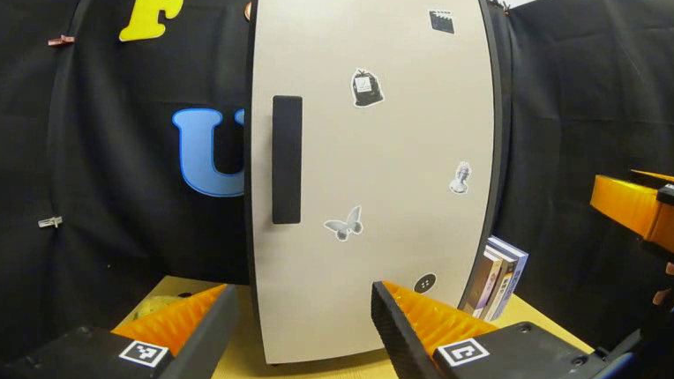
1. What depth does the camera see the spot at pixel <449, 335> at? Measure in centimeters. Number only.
9.7
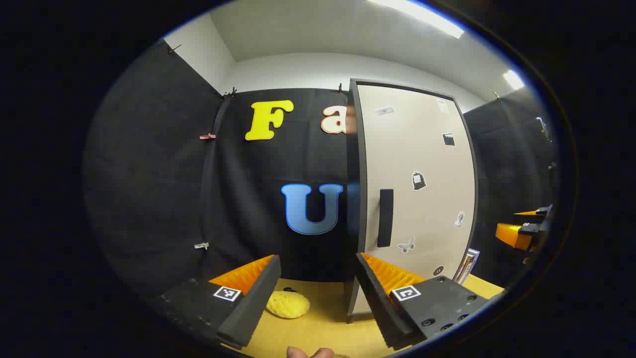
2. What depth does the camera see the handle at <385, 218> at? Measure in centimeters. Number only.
32.5
